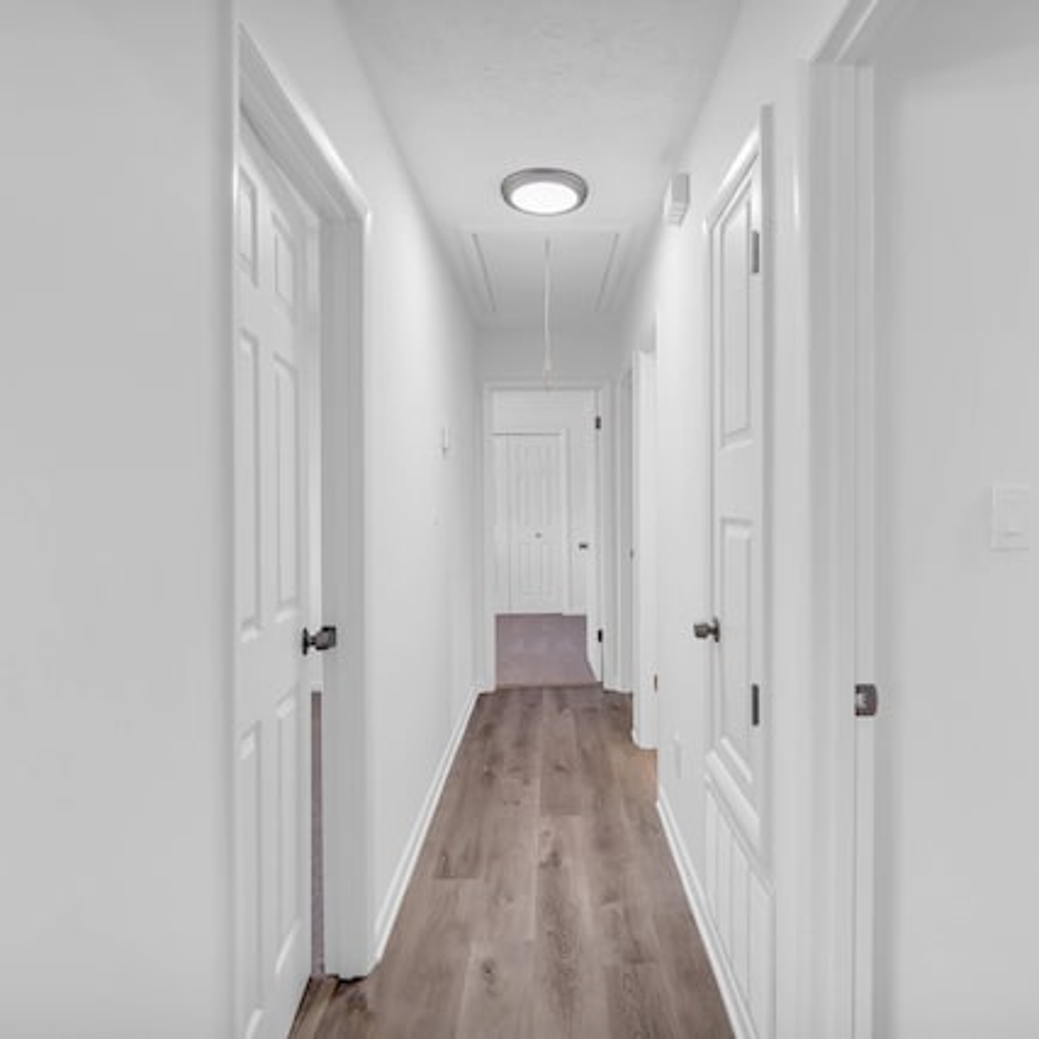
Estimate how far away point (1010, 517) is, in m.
1.387
